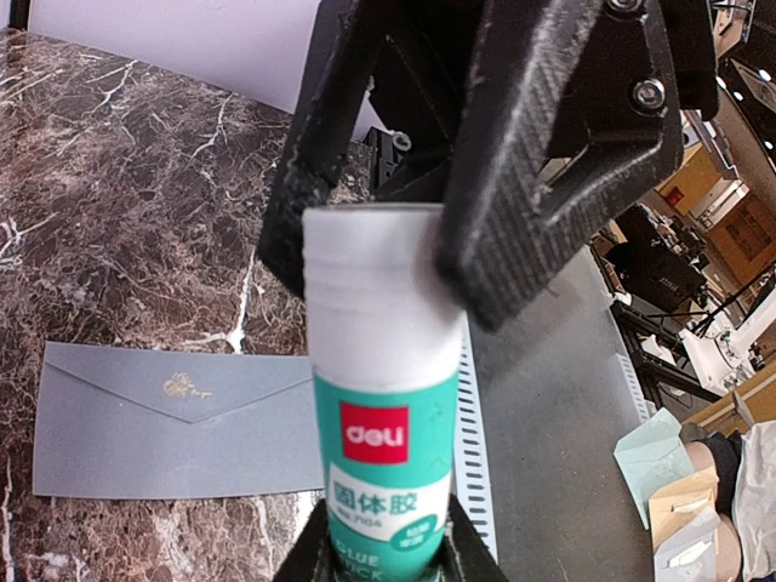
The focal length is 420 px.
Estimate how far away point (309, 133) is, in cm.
7.2
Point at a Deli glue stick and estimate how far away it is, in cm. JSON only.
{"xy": [383, 318], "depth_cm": 4.7}
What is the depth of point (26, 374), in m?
0.21
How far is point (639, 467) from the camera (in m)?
0.44
